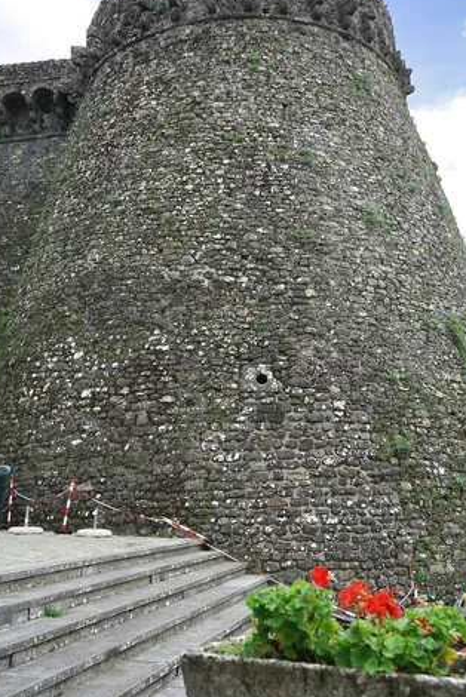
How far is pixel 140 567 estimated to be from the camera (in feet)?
24.1

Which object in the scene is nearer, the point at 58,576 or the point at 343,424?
the point at 58,576

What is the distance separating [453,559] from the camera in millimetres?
10038

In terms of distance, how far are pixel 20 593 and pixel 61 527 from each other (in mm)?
5502

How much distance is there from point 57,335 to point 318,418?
16.9ft

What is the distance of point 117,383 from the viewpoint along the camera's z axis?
11.2 m

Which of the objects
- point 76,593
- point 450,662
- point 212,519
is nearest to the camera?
point 450,662

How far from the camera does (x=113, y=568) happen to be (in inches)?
279

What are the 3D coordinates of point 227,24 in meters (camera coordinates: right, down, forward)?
(-0.11, -7.14, 14.13)

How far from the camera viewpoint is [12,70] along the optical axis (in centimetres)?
1844

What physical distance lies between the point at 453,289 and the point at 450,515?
15.7 feet

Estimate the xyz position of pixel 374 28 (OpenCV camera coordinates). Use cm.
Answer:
(339, -766, 1525)

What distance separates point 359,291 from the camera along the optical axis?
38.4ft

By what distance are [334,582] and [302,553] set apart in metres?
0.61

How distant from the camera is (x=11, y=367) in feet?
42.1

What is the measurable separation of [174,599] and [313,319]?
18.9 feet

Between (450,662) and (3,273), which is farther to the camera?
(3,273)

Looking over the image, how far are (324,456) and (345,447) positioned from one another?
382mm

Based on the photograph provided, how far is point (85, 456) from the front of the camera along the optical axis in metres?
10.9

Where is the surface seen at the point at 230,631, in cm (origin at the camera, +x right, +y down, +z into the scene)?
(-2, 265, 621)

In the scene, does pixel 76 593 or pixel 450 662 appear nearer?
pixel 450 662

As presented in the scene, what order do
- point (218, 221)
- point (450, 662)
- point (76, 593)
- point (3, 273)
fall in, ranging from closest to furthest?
point (450, 662), point (76, 593), point (218, 221), point (3, 273)

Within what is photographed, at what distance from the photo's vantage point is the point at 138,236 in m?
12.3
